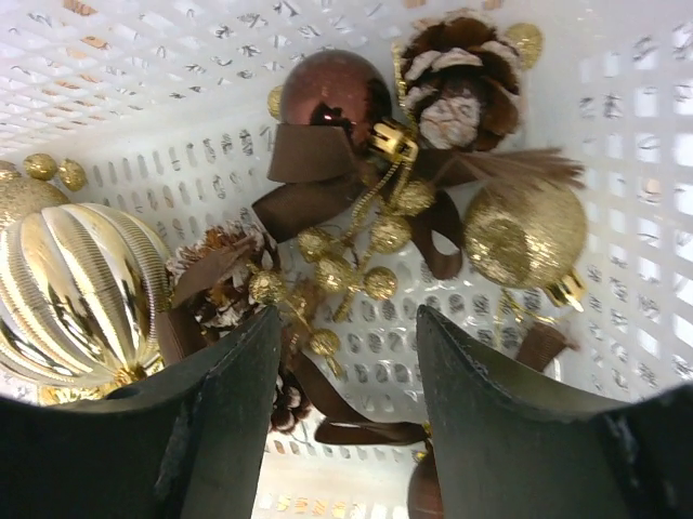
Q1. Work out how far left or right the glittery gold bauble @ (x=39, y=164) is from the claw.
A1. Probably 148 millimetres left.

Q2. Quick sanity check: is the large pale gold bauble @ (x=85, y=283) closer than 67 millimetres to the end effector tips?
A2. nope

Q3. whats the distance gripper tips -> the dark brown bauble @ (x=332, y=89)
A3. Roughly 75 millimetres.

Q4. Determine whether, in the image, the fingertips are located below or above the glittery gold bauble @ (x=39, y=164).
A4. In the image, the fingertips are below the glittery gold bauble @ (x=39, y=164).

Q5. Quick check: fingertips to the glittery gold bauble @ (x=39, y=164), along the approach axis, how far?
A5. 86 millimetres.

